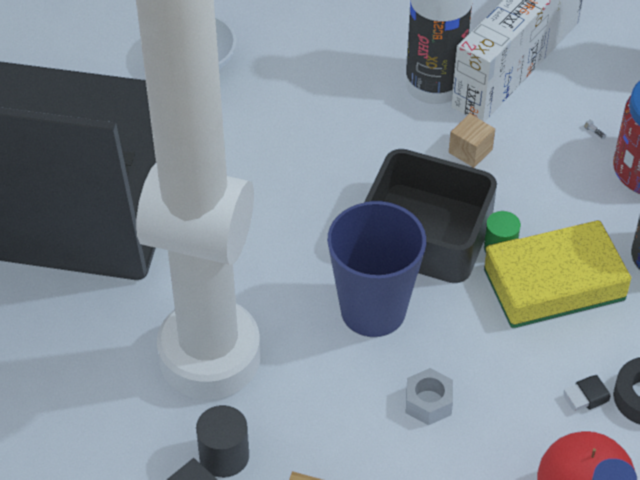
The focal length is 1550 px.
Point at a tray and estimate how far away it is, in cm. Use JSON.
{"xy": [440, 208], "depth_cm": 144.1}
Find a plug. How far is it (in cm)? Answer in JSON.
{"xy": [587, 393], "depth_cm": 130.0}
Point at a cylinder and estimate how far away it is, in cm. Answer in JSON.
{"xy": [501, 228], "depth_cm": 138.4}
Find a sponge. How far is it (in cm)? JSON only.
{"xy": [556, 273], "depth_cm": 135.5}
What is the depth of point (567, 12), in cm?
155.6
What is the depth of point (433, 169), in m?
1.426
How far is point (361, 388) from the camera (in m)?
1.319
